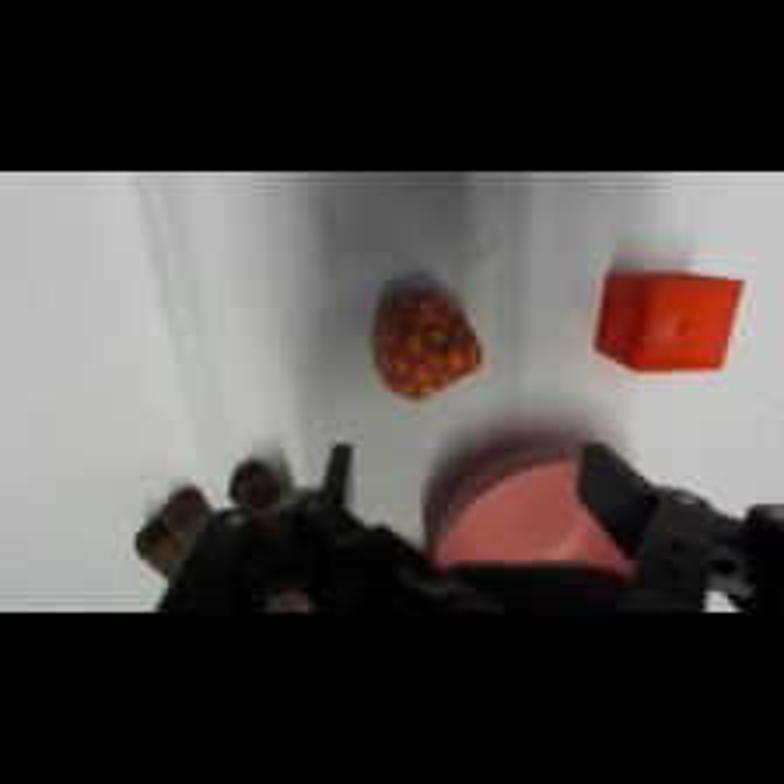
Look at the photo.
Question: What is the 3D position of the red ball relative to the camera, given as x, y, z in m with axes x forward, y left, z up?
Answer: (0.254, -0.019, 0.034)

